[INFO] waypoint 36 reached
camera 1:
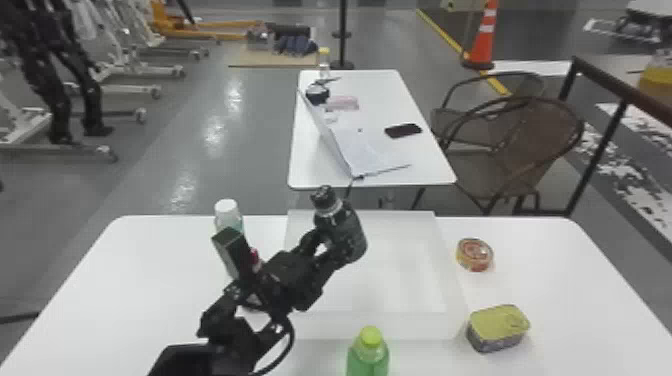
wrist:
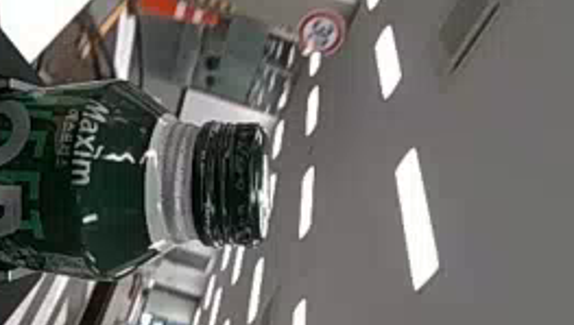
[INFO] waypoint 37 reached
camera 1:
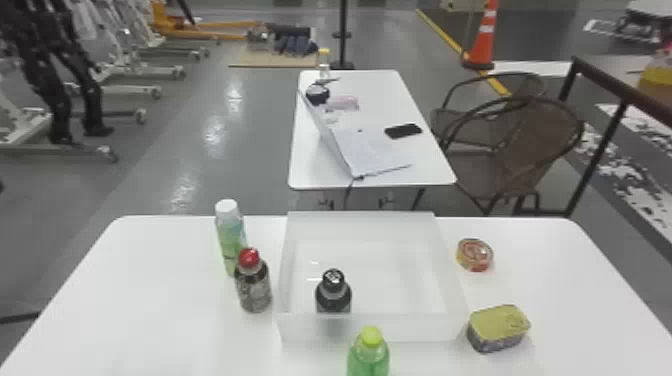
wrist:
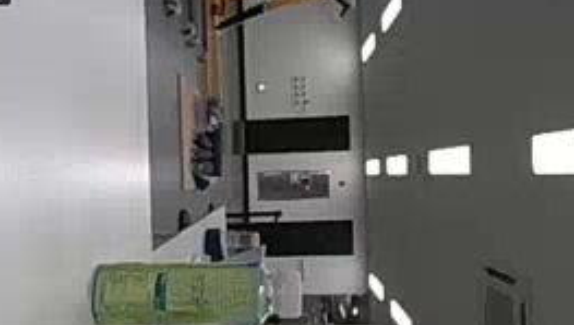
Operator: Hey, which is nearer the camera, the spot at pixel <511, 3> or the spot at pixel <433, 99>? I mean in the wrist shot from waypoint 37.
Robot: the spot at pixel <511, 3>
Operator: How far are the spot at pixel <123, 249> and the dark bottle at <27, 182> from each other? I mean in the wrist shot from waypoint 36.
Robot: 1.2 inches
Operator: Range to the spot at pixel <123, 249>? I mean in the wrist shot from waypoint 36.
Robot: 4.9 inches
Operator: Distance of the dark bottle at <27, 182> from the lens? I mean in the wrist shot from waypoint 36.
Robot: 4.7 inches
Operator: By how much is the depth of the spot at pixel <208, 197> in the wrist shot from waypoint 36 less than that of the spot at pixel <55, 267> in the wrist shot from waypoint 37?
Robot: 8.5 inches
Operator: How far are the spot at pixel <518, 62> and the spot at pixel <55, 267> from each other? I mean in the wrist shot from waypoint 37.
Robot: 163.2 inches
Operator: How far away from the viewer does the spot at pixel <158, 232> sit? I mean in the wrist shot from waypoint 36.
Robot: 5.0 inches
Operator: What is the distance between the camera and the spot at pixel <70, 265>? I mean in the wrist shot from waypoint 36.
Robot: 4.9 inches
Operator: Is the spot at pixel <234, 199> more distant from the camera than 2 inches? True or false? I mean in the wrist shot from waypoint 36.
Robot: true
